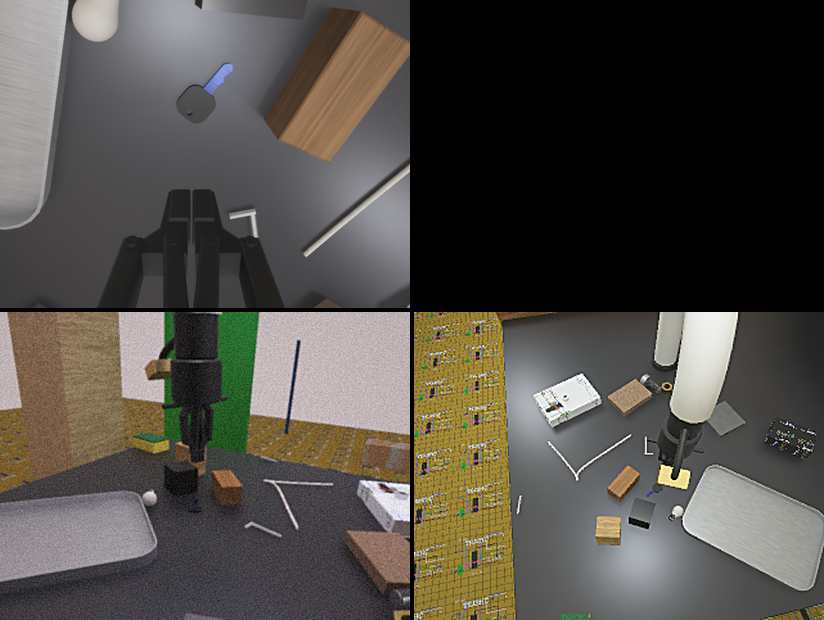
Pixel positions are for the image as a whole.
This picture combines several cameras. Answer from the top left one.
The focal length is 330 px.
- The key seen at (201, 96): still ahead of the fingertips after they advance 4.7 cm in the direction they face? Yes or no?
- Yes
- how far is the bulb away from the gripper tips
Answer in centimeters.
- The bulb is 11.5 cm away.
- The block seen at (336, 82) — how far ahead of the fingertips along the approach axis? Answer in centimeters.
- I'd say 6.7 cm.
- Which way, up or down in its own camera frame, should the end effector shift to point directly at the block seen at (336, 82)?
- Head up to aim at the block seen at (336, 82).
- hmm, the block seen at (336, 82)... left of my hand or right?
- Right for the block seen at (336, 82).
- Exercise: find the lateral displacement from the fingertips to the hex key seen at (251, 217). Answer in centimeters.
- 5.1 cm to the right.
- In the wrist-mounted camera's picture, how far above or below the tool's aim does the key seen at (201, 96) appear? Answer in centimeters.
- Around 2.0 cm up, I think.
